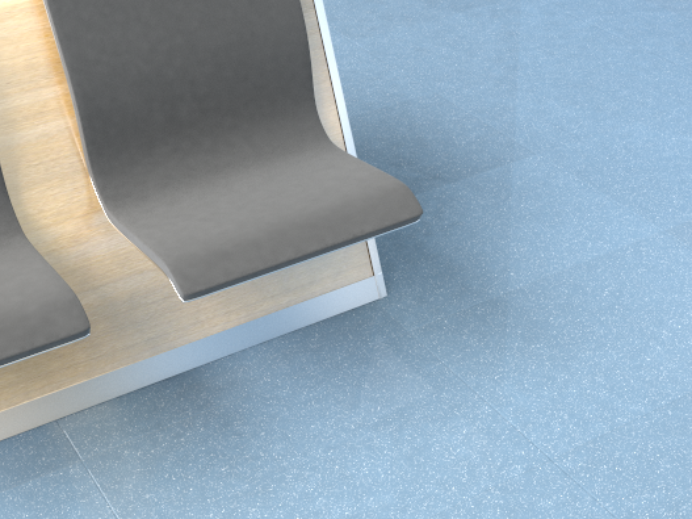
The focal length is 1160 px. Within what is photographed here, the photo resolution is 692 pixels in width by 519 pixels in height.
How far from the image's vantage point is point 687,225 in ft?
9.28

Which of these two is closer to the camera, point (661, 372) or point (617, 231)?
point (661, 372)

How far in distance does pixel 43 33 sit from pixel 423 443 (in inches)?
41.2

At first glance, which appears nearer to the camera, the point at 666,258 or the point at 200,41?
the point at 200,41

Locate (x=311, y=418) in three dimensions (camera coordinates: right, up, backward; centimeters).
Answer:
(-7, -31, -228)

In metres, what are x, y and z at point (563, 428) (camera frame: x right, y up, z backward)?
(0.42, -0.33, -2.22)

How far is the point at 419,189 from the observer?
9.95 feet

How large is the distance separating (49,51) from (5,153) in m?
0.21

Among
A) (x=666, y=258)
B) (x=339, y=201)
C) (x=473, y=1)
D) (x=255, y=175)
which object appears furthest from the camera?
(x=473, y=1)

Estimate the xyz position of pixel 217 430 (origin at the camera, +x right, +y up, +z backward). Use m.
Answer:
(-0.25, -0.33, -2.26)

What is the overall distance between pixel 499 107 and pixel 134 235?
63.0 inches

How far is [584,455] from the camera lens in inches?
84.7

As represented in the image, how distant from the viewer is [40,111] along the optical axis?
2.22m

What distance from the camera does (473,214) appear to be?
291cm

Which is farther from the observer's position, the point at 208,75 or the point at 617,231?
the point at 617,231

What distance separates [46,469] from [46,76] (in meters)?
0.74

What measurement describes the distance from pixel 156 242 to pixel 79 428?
45cm

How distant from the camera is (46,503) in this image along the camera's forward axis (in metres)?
2.11

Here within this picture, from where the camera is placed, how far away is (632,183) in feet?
9.89

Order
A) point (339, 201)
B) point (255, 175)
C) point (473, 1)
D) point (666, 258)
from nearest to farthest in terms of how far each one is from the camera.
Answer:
point (339, 201) < point (255, 175) < point (666, 258) < point (473, 1)

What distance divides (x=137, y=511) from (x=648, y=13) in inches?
107

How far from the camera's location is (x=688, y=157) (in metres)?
3.12

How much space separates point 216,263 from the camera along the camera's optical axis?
2023 mm
